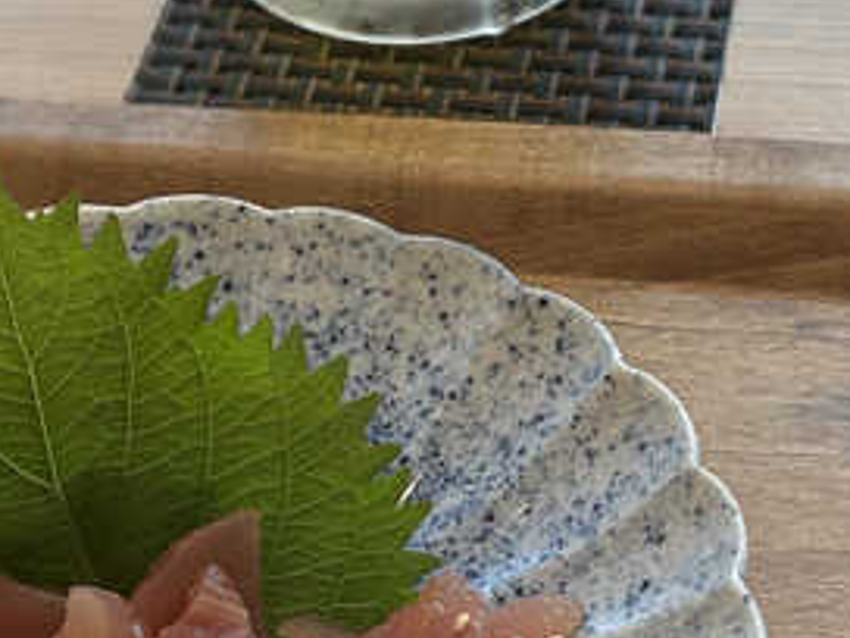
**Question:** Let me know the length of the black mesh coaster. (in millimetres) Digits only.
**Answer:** 94

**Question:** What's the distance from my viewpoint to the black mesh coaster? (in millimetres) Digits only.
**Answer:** 686

